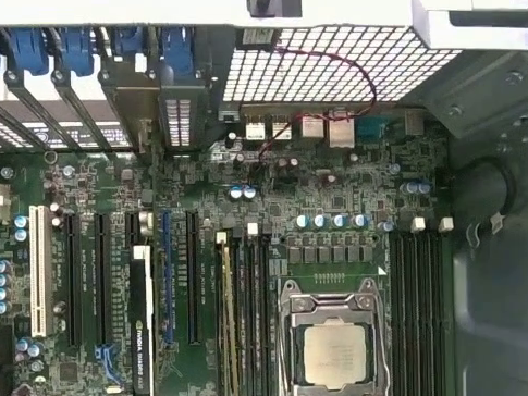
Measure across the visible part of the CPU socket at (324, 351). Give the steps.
Real span ≈ 7.6 cm
Endpoints: (278, 354), (384, 348)
Span in the image = sqrt((384 - 278)^2 + (354 - 348)^2) = 106 px
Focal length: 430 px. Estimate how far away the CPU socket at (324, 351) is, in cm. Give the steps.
Depth = focal length * real span / span in the image = 430 * 7.6 / 106 = 30.8 cm
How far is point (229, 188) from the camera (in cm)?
30.2
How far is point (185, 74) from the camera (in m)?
0.190
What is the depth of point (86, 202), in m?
0.297
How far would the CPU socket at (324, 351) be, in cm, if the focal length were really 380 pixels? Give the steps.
Depth = focal length * real span / span in the image = 380 * 7.6 / 106 = 27.2 cm
